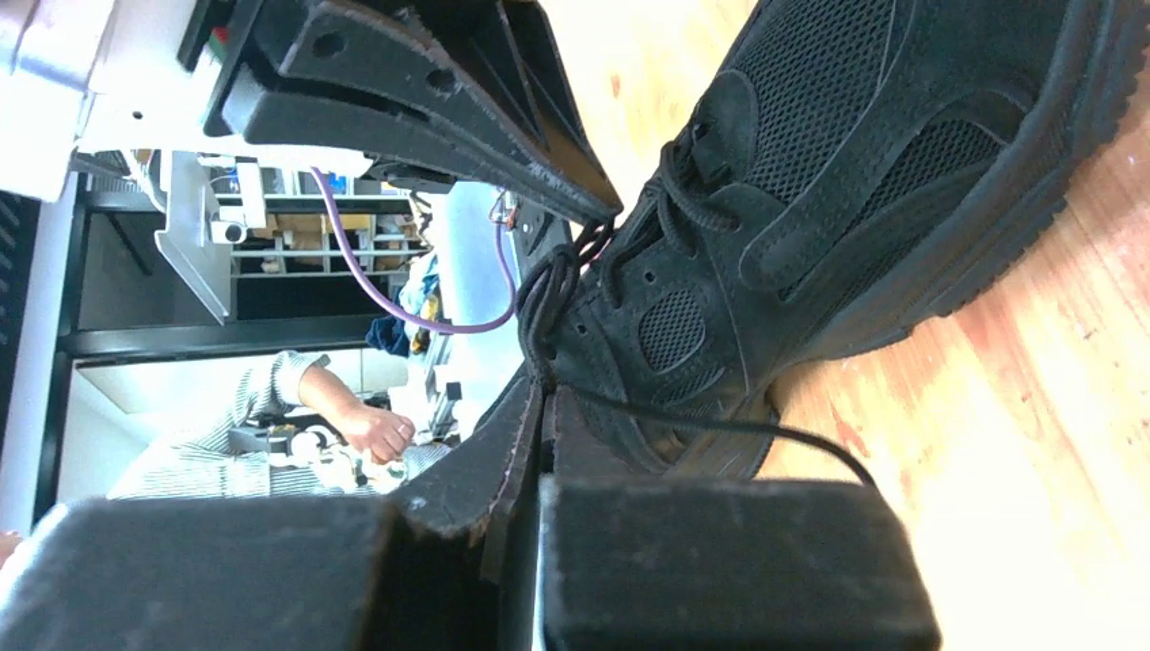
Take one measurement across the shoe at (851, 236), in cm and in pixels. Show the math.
Physical span ≈ 9.4 cm
Opposite edges: (697, 106), (942, 314)
Span in the image = √((942 − 697)² + (314 − 106)²) = 321 px
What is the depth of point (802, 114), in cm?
13.6
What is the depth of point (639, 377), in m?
0.19
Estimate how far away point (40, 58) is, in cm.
10.3
